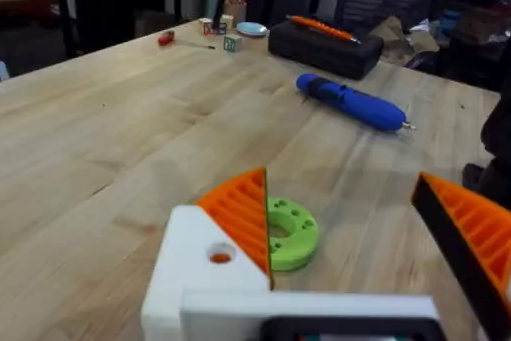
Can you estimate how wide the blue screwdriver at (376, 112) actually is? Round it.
about 0.04 metres
